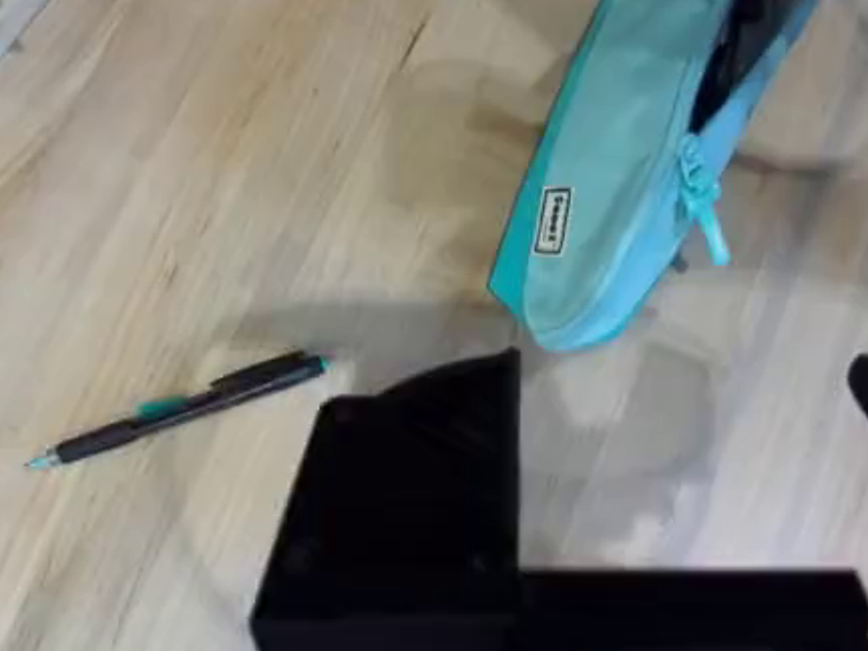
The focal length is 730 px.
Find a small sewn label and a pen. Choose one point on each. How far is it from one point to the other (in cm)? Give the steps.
Small sewn label: at (557, 195), depth ≈ 35.6 cm
Pen: at (284, 372), depth ≈ 36.3 cm
Difference across the image ≈ 16.1 cm
Depth difference = 36.3 − 35.6 = 0.7 cm
Total distance = √(difference across the image² + depth difference²) = √(16.1² + 0.7²) = 16.1 cm
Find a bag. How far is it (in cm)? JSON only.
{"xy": [619, 187], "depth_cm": 33.0}
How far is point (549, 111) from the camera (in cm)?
40.5
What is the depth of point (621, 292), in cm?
33.5
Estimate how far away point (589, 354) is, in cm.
39.5
